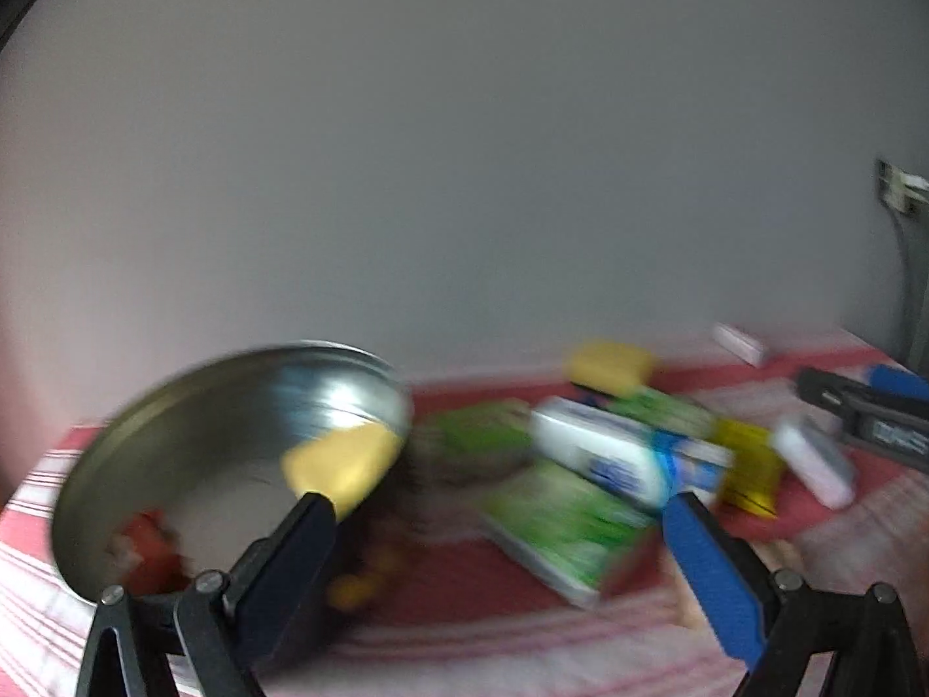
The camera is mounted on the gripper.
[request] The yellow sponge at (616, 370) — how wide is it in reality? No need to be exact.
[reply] Something like 3 in.
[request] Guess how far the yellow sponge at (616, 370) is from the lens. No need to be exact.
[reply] The camera is 12 in from the yellow sponge at (616, 370).
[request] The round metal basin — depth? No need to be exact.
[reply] The depth is 10 in.
